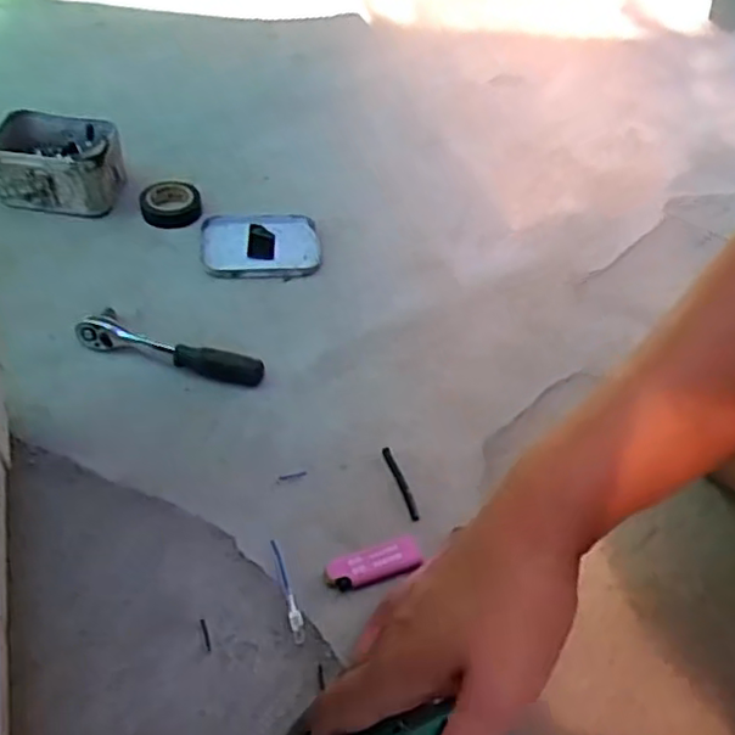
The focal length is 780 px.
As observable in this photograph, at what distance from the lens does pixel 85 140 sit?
74.0cm

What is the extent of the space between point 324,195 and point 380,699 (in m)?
0.558

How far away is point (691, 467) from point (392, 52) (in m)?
0.815

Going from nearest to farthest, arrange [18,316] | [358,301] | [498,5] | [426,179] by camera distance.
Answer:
[18,316] < [358,301] < [426,179] < [498,5]

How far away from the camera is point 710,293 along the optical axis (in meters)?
0.330

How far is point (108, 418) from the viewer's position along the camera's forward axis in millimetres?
578

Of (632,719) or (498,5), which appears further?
(498,5)

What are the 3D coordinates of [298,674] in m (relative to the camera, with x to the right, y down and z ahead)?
(-0.041, 0.182, 0.465)

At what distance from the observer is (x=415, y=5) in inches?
42.60

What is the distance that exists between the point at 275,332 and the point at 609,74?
62.6 centimetres

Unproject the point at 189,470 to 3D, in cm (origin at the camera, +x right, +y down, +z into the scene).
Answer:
(-12.6, 7.3, 55.4)

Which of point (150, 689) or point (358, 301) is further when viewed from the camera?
point (358, 301)

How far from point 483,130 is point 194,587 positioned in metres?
0.616

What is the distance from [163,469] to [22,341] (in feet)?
0.535

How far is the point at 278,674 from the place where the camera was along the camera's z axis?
1.524ft

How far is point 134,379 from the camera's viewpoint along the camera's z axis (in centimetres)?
60.6

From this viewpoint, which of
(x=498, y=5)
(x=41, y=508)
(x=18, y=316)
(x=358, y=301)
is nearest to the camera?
(x=41, y=508)

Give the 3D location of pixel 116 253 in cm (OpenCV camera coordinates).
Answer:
(-22.3, -10.1, 69.3)

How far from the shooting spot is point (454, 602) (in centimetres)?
31.1

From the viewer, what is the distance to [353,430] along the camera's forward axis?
59.1 centimetres

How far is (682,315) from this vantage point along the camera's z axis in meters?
0.330

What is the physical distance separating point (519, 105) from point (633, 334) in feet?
1.233
